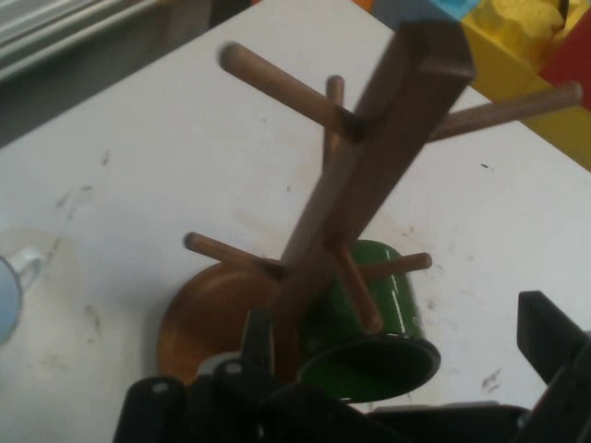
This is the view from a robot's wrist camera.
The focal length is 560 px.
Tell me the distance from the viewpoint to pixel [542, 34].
about 897 mm
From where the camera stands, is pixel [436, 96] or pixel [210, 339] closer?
pixel [436, 96]
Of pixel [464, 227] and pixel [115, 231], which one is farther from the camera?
pixel [464, 227]
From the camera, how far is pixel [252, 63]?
about 180 mm
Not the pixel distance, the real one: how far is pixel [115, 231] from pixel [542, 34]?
about 755 mm
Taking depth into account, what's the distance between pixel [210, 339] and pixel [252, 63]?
about 282 mm
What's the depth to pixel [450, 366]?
about 485 mm
